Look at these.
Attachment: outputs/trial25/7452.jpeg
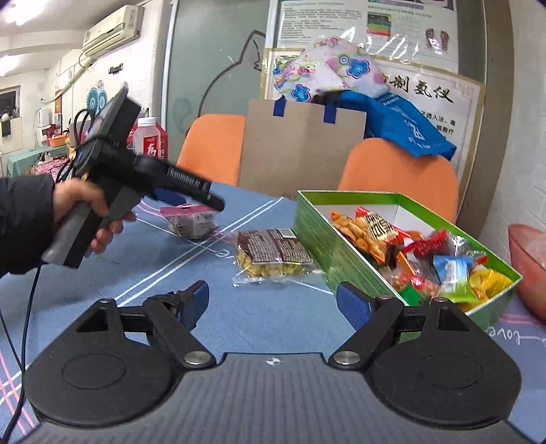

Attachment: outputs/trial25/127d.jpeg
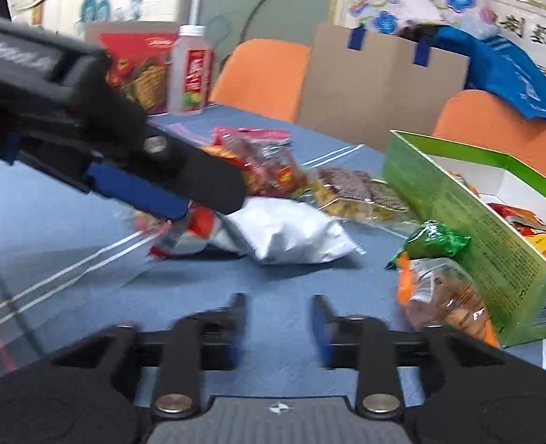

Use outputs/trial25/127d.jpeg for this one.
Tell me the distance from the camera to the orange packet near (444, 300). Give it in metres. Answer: 0.182 m
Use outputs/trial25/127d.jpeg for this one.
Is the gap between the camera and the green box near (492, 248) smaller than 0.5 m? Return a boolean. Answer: true
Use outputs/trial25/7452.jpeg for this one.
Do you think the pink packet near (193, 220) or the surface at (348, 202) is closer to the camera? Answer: the pink packet near (193, 220)
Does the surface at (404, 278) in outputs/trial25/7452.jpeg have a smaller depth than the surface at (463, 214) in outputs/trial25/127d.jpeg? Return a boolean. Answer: true
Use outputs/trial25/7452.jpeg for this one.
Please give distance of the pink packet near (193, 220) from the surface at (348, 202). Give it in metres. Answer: 0.243 m
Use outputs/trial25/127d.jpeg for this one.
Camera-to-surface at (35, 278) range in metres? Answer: 0.197 m
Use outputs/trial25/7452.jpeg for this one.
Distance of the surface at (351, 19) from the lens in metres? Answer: 0.760 m
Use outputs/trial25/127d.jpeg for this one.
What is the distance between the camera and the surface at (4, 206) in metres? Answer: 0.262 m
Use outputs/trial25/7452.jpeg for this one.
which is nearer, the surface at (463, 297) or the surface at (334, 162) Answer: the surface at (463, 297)
